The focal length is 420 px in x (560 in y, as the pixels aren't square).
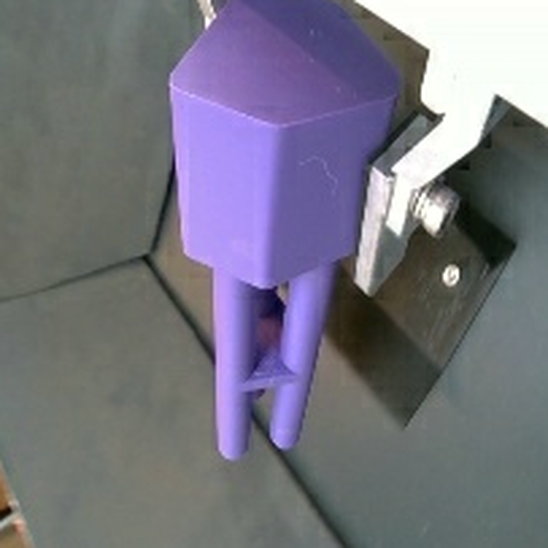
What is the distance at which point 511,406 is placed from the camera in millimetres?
259

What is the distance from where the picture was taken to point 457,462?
0.284 metres

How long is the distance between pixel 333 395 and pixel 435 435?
84 mm

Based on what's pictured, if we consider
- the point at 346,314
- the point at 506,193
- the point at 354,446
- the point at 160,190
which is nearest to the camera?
the point at 506,193

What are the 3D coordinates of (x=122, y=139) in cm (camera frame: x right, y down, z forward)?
(-14.8, -10.0, 41.9)

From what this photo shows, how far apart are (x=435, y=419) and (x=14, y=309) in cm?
45.9

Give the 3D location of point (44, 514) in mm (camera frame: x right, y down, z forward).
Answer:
(-215, 169, 397)

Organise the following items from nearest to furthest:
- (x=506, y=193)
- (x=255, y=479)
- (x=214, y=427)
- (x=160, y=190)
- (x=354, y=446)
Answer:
(x=506, y=193) → (x=354, y=446) → (x=255, y=479) → (x=214, y=427) → (x=160, y=190)

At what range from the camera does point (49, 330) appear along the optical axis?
0.470 m

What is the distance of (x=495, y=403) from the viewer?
10.42 inches

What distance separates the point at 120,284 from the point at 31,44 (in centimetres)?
19.4

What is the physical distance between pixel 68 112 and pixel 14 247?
14.2 centimetres

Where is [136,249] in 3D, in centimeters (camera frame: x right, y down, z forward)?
(-15.2, -2.0, 47.1)

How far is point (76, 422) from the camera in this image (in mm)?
424

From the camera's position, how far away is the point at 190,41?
38.2 cm

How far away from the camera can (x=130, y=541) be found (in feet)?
1.226

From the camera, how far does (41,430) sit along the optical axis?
0.428 m

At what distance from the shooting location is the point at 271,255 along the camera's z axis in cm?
11.5

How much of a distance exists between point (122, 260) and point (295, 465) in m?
0.255

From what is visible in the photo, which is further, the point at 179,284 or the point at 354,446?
the point at 179,284

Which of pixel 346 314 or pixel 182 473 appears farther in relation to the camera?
pixel 182 473

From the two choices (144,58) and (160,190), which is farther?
(160,190)

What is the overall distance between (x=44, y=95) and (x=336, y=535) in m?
0.401
